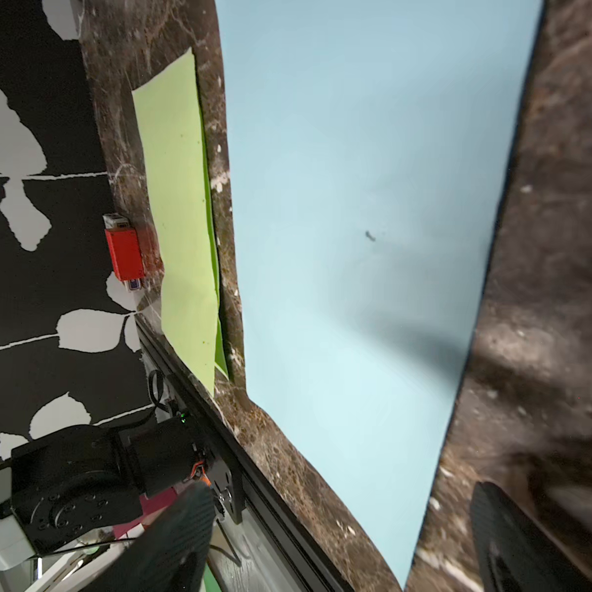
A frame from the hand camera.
sideways + vertical offset from gripper axis to the pale blue sheet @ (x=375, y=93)
Answer in a sentence.
To center the pale blue sheet on the tool axis, the gripper moves 10 millimeters right and 96 millimeters up.

how far is the paper @ (x=165, y=99) in front of gripper along the direction its pointing
Answer in a sentence.
To be level with the paper @ (x=165, y=99), the gripper must still advance 205 millimeters.

How much higher or lower than the tool line is the paper @ (x=165, y=99), as seen by the wrist camera? Answer in a sentence.
To line the gripper up with the paper @ (x=165, y=99) in its own frame, it must move 103 millimeters up.

Estimate the distance between the camera and the pale blue sheet. Answer in a sentence.
In camera coordinates, the pale blue sheet has a depth of 102 millimeters.

Sideways distance, fingertips to the paper @ (x=165, y=99)? Answer in a sentence.
The lateral move that lines the hand up with the paper @ (x=165, y=99) is 125 millimeters left.

